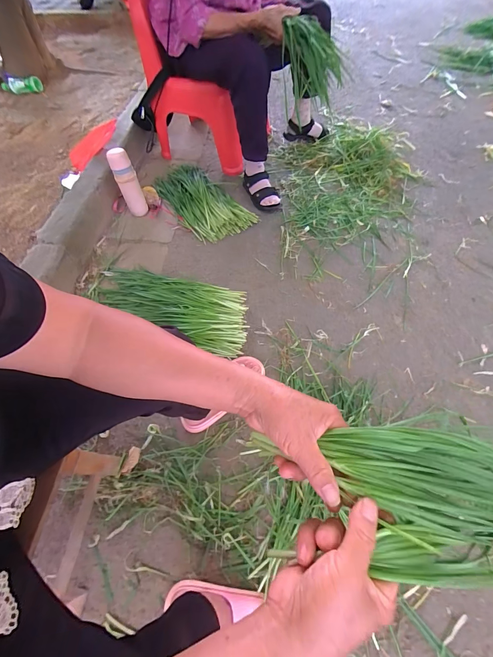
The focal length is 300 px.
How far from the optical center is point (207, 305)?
847 millimetres

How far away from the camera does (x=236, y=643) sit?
0.727ft

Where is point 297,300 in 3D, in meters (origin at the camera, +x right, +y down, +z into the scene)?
(0.156, -0.091, 0.903)

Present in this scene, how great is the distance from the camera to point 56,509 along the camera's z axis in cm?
68.4

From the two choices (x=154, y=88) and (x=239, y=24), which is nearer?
(x=239, y=24)

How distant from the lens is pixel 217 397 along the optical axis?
0.300 metres

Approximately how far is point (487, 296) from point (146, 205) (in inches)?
46.13

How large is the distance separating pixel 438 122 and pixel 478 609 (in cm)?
174.8

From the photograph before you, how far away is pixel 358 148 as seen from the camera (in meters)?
1.123

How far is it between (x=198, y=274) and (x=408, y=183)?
0.893 meters

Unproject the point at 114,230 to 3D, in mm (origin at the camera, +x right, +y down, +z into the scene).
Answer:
(-491, -369, 1086)

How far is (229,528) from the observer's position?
2.099 feet

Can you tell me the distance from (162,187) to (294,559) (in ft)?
4.148

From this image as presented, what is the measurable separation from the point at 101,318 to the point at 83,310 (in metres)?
0.018

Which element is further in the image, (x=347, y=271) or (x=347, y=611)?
(x=347, y=271)

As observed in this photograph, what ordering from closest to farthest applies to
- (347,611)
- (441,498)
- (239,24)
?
(347,611) → (441,498) → (239,24)

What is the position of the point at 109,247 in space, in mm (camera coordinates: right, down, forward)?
(-488, -292, 1046)

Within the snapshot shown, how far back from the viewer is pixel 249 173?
1092 millimetres

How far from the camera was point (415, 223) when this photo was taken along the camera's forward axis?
1024mm

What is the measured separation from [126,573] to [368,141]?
1.514 metres

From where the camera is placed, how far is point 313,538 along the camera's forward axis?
257 millimetres

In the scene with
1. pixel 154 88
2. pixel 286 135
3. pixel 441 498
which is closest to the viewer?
pixel 441 498

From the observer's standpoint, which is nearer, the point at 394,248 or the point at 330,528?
the point at 330,528
